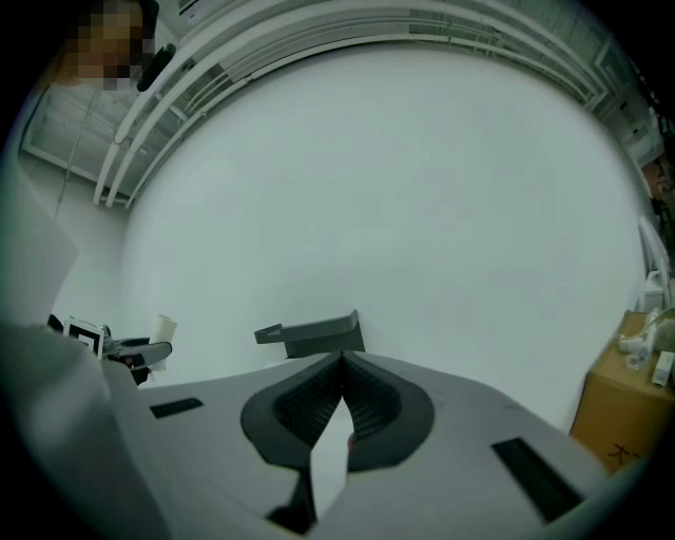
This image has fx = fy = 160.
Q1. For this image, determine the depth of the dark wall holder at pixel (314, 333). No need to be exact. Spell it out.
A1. Two hundred thirty-four millimetres.

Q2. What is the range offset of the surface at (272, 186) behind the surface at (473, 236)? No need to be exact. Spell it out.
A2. One hundred fifteen millimetres.

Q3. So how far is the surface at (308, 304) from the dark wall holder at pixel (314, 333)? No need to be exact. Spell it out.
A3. One hundred twelve millimetres.

